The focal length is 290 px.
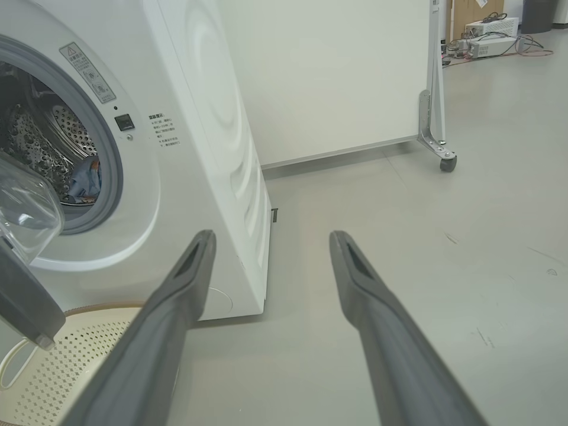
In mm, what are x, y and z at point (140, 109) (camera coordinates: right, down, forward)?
(-190, -137, 386)

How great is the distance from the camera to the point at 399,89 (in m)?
1.066

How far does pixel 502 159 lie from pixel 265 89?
0.786 metres

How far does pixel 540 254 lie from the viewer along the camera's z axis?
61.7 cm

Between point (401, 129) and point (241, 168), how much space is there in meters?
0.733

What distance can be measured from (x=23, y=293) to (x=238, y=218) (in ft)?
1.178

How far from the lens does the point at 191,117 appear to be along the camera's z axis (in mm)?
417

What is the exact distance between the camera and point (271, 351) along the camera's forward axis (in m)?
0.561

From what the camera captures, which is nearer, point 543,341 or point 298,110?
point 543,341

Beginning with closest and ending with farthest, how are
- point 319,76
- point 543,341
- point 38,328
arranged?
point 38,328 → point 543,341 → point 319,76

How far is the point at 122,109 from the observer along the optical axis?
1.273 ft

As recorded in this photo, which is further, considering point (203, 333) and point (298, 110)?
point (298, 110)

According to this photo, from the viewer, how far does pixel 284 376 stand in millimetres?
511

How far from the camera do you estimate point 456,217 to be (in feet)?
2.567

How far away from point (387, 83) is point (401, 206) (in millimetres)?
453

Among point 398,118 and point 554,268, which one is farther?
point 398,118

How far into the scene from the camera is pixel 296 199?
1070mm

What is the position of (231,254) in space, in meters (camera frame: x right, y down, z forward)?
(-0.097, 0.075, 0.526)

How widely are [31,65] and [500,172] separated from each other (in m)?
1.089

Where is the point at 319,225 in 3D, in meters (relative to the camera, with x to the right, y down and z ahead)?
(0.104, 0.037, 0.897)

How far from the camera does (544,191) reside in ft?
2.562

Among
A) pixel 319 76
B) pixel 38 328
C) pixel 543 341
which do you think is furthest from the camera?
pixel 319 76

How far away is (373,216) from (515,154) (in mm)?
506
